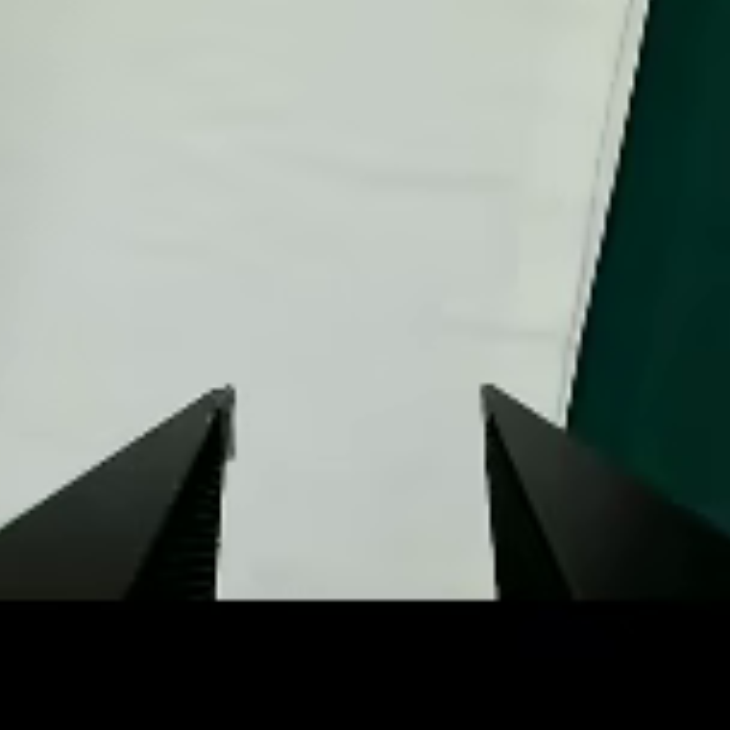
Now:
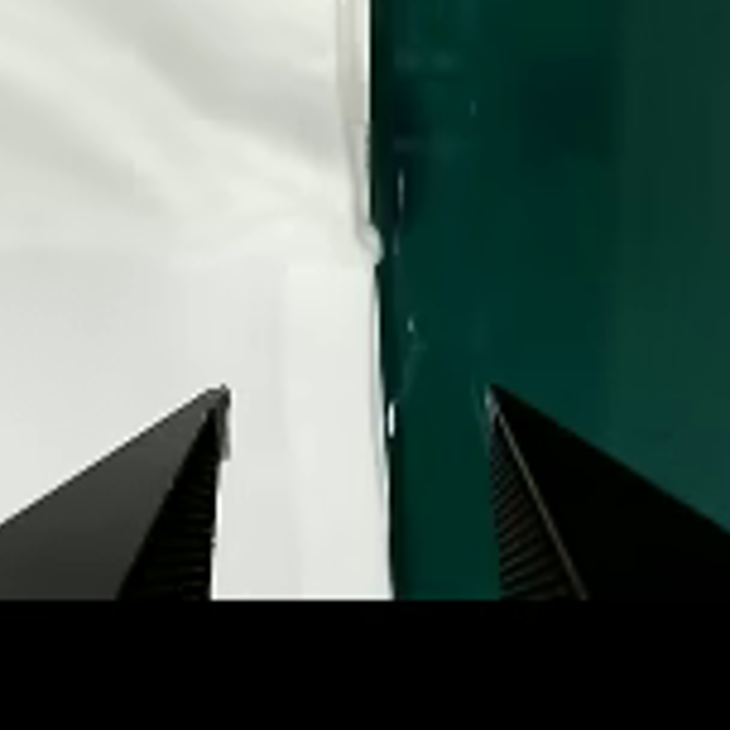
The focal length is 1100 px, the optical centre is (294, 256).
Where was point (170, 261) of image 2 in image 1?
[427, 251]
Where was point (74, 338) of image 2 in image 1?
[335, 298]
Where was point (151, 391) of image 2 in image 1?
[383, 355]
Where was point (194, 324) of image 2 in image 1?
[432, 305]
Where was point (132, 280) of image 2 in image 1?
[393, 260]
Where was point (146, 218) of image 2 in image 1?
[417, 213]
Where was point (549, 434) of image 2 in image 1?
on the gripper
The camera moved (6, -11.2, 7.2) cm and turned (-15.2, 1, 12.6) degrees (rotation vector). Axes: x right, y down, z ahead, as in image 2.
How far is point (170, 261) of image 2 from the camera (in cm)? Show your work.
Match in image 1: (427, 251)
Lens distortion: small
Corrected for the turn = (427, 251) rotated by (15.2, -1, -12.6) degrees = (375, -74)
Disparity in y = -74 − 261 = -335 px
Pixels from centre = -74 − 256 = -330 px
Depth = (focal length × move down − pixels from centre × move ahead) ÷ disparity = (1100 × (-11.2) − (-330) × 7.2) ÷ (-335) = (-12320 − (-2376)) ÷ (-335) = -9944 ÷ (-335) = 29.7 cm
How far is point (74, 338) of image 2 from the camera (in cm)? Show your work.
Match in image 1: (335, 298)
Lens distortion: small
Corrected for the turn = (335, 298) rotated by (15.2, -1, -12.6) degrees = (292, -4)
Disparity in y = -4 − 338 = -342 px
Pixels from centre = -4 − 256 = -260 px
Depth = (focal length × move down − pixels from centre × move ahead) ÷ disparity = (1100 × (-11.2) − (-260) × 7.2) ÷ (-342) = (-12320 − (-1872)) ÷ (-342) = -10448 ÷ (-342) = 30.5 cm
